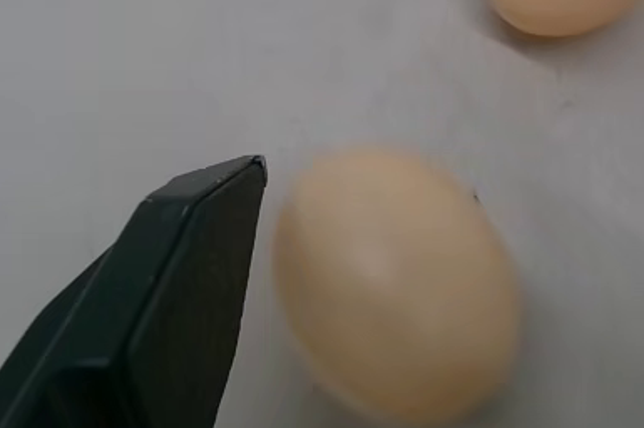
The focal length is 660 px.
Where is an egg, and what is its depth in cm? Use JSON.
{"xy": [395, 283], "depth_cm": 10.1}
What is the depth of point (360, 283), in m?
0.10
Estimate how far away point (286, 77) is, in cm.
15.4
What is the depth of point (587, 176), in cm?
15.2
